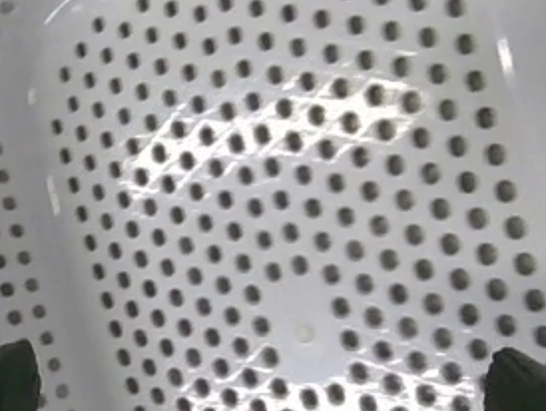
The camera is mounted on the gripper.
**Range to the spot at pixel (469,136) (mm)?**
Close to 252 mm.

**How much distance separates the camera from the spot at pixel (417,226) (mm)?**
264 mm from the camera.

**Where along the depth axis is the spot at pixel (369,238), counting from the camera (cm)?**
The spot at pixel (369,238) sits about 26.7 cm away.

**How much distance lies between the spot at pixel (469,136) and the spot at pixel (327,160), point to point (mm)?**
Around 48 mm.

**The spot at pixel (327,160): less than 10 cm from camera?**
no

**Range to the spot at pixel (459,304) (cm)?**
The camera is 25.7 cm from the spot at pixel (459,304).

